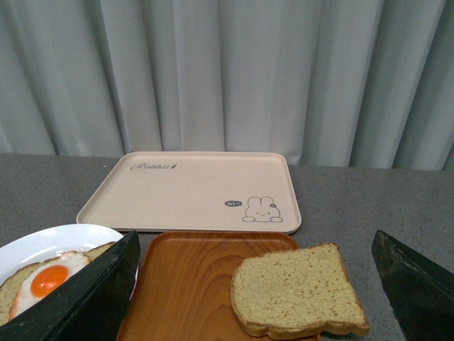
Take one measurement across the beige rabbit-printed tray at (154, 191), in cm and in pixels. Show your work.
True size ≈ 37.8 cm
Opposite edges: (96, 190), (294, 192)
Apparent size = √((294 - 96)² + (192 - 190)²) = 198 px
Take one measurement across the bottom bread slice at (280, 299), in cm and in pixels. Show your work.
True size ≈ 14.0 cm
Opposite edges: (232, 307), (352, 288)
Apparent size = √((352 - 232)² + (307 - 288)²) = 121 px
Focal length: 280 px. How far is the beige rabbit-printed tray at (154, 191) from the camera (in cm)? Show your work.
Depth = focal length · true size / apparent size = 280 · 37.8 / 198 = 53.5 cm
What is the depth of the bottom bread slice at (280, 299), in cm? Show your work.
Depth = focal length · true size / apparent size = 280 · 14.0 / 121 = 32.4 cm
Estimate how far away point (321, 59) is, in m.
0.547
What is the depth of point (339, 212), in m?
0.501
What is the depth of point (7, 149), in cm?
70.5
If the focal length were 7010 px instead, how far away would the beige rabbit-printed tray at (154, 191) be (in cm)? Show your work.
Depth = focal length · true size / apparent size = 7010 · 37.8 / 198 = 1338.3 cm
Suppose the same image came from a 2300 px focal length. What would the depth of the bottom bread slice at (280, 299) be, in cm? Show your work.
Depth = focal length · true size / apparent size = 2300 · 14.0 / 121 = 266.1 cm
